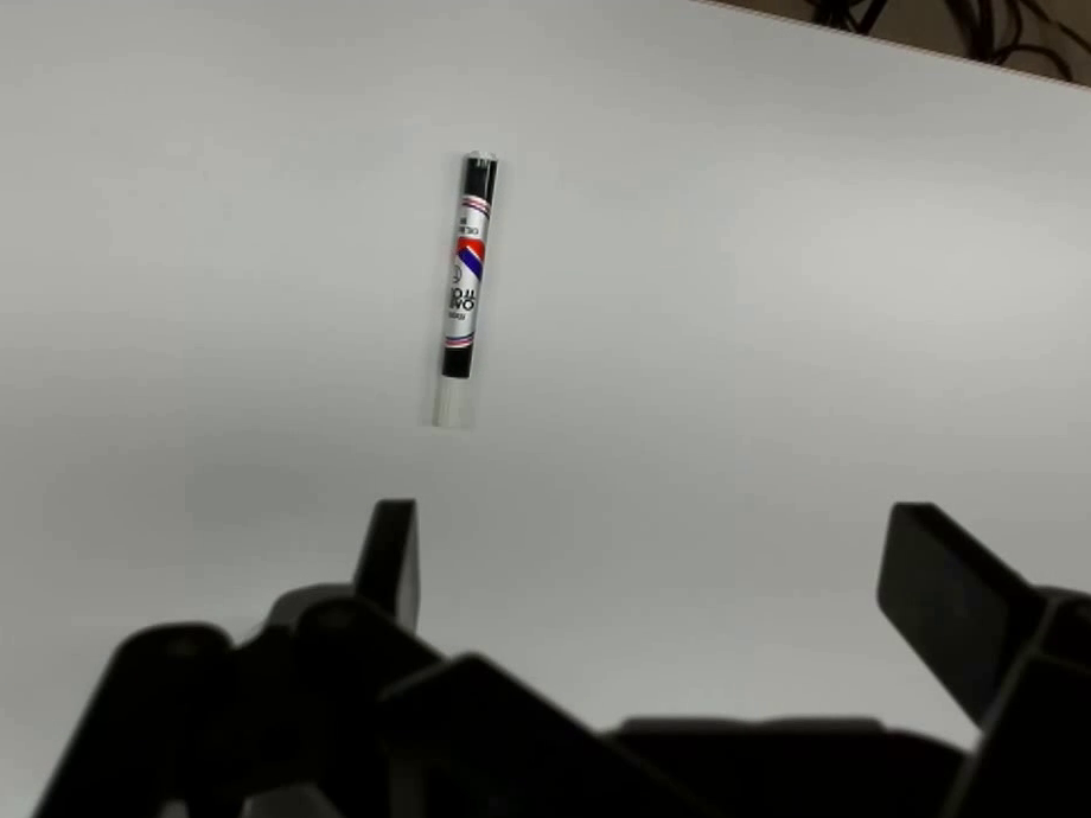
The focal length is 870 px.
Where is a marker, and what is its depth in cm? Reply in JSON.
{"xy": [480, 164], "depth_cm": 45.9}
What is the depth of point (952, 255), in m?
0.542
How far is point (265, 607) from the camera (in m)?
0.488
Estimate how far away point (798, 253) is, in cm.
51.7
